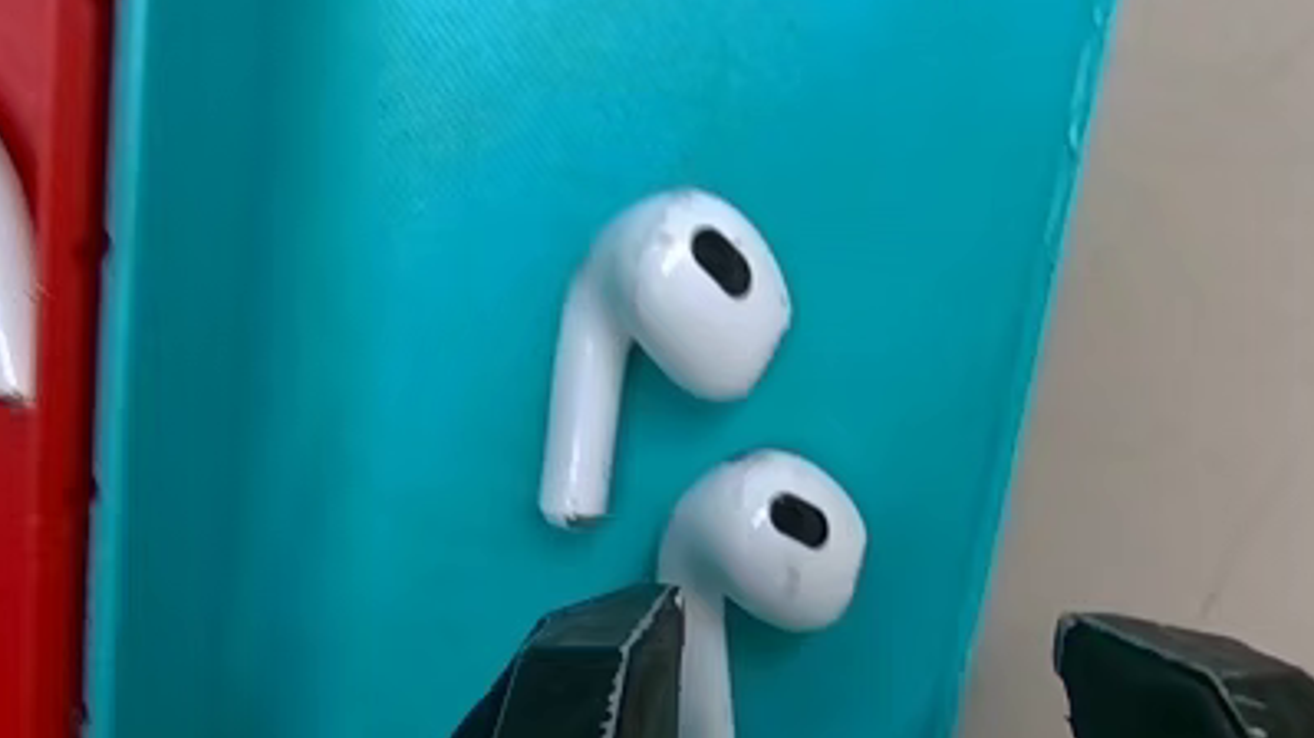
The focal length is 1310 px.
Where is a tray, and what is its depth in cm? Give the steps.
Location: (429, 24)
Edge pixels: (103, 376), (1020, 423)
Span in pixels = √((1020 - 103)² + (423 - 376)²) = 918 px
Physical span ≈ 7.8 cm
Distance = focal length × physical span / span in pixels = 1310 × 7.8 / 918 = 11.1 cm
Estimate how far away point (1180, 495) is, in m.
0.130
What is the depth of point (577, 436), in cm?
11.4
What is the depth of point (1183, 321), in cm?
12.5
